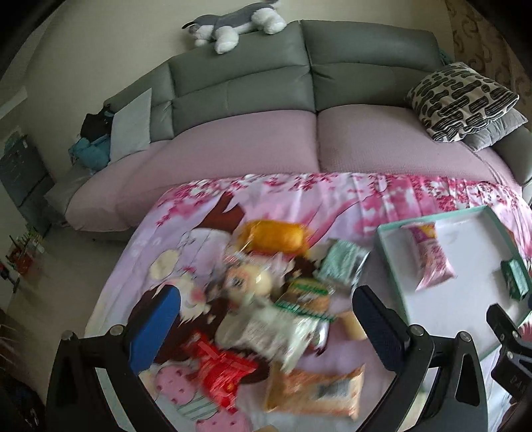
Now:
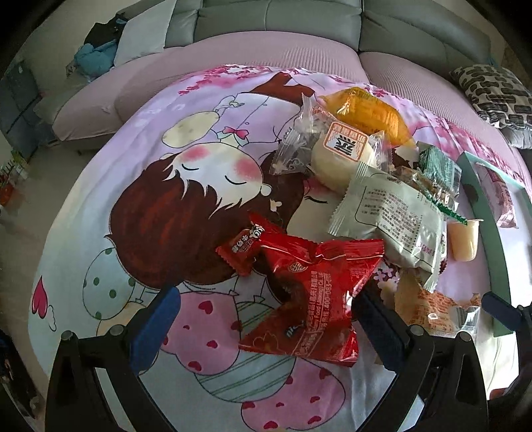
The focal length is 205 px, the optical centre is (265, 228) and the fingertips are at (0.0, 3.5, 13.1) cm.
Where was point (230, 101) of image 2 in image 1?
[186, 238]
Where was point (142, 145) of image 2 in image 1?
[138, 274]
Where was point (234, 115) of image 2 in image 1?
[188, 253]
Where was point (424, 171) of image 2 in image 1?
[319, 273]
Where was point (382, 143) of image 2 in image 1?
[281, 260]
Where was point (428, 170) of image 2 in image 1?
[322, 272]
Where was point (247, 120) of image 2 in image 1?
[195, 257]
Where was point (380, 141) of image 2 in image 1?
[277, 260]
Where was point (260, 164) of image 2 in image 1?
[204, 291]
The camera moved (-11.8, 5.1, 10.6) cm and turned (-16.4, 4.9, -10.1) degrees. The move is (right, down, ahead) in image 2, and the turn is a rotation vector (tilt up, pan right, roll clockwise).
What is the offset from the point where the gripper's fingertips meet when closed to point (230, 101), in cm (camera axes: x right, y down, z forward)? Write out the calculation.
Same point in image 1: (186, 238)
Lens distortion: large, but it has little effect on this depth
Without the rotation = (186, 238) rotated by (16.4, -4.9, 10.1) degrees = (166, 161)
Parallax in x = 166 - 230 = -64 px
Pixels from centre = 166 - 265 = -99 px
Depth = (focal length · move right - pixels from centre · move ahead) / parallax = (205 · (-11.8) - (-99) · 10.6) / (-64) = (-2419 - (-1049.4)) / (-64) = -1369.6 / (-64) = 21.4 cm
Right of the camera ≈ -4.2 cm
Down from the camera ≈ -15.6 cm
From the fingertips = (right, down, depth) - fingertips = (-4.2, -15.6, 21.4) - (0.0, 3.5, 13.1) = (-4.2, -19.1, 8.3) cm
Between the fingers? no
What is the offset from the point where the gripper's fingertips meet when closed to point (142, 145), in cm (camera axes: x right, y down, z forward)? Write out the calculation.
Same point in image 1: (138, 274)
Lens distortion: too large to triangulate
Depth by eye ≈ 19.6 cm
Right of the camera ≈ -14.6 cm
Down from the camera ≈ -10.0 cm
From the fingertips = (right, down, depth) - fingertips = (-14.6, -10.0, 19.6) - (0.0, 3.5, 13.1) = (-14.6, -13.5, 6.5) cm
Between the fingers? no
